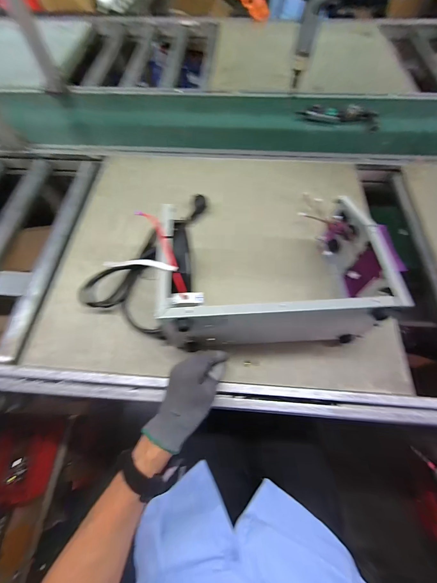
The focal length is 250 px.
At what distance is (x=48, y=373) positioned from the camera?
1.538 ft

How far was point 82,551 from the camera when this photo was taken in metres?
0.287

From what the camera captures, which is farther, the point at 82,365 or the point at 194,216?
the point at 194,216

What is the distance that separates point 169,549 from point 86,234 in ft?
2.033

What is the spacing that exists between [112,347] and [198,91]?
94.3cm

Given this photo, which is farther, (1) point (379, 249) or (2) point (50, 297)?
(2) point (50, 297)

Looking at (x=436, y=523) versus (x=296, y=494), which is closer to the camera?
(x=296, y=494)

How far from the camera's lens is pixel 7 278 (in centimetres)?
65.3

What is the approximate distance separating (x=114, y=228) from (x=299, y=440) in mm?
607

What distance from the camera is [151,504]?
1.515 ft

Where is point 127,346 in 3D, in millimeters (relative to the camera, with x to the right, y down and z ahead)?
(-174, 105, 489)

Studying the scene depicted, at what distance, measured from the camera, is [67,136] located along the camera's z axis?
3.345 ft

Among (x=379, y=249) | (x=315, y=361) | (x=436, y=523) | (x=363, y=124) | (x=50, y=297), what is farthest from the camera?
(x=436, y=523)

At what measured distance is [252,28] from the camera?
1170mm

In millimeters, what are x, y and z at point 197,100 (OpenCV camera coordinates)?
(-74, -676, 904)

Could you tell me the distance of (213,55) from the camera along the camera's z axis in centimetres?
101.8

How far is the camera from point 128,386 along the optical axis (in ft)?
1.483

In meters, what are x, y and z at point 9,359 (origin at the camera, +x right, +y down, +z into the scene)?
(-0.416, 0.135, 0.509)

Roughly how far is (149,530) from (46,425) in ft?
1.583

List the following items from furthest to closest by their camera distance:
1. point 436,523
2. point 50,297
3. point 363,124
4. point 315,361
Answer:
point 436,523, point 363,124, point 50,297, point 315,361

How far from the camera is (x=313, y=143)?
83.7 cm

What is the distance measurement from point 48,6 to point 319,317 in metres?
1.928

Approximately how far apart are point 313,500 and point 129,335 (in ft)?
1.510
